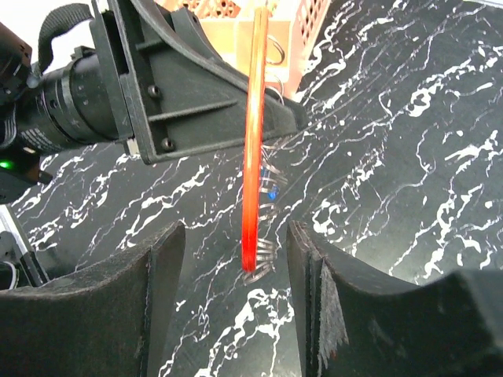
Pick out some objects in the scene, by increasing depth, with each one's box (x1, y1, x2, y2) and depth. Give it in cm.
1. orange plastic basket: [156, 0, 330, 99]; 40.4 cm
2. clear plastic spring: [244, 35, 288, 285]; 40.9 cm

